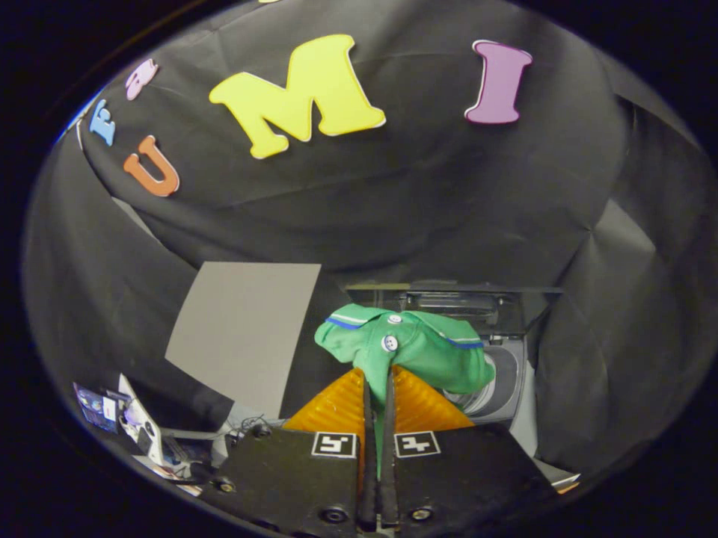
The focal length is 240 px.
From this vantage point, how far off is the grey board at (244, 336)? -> Approximately 36.7cm.
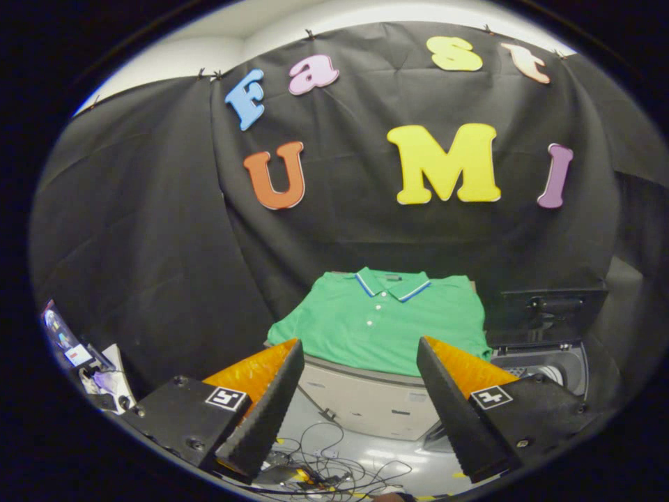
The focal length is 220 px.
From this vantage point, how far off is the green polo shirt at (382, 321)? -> Approximately 37.6cm.
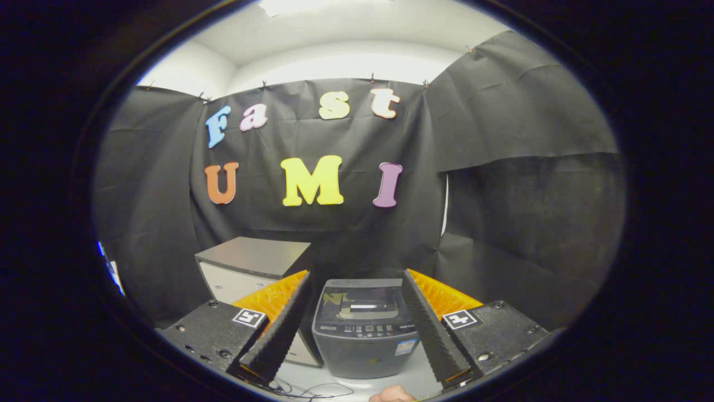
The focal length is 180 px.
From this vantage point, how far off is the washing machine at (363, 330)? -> Approximately 43.1cm.
